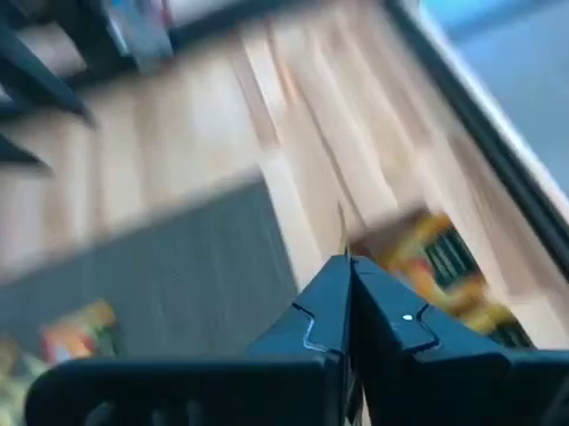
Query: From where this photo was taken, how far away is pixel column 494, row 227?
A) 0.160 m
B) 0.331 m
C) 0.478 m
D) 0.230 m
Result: B
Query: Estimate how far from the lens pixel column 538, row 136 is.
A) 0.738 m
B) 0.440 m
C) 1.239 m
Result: C
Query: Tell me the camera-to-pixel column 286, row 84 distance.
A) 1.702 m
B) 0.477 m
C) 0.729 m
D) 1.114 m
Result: B
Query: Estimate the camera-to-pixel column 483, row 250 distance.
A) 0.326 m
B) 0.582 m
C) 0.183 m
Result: A
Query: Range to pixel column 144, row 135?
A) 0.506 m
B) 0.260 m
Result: A
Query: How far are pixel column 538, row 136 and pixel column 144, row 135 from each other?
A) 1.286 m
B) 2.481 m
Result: A
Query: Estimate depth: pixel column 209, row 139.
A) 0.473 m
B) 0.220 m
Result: A
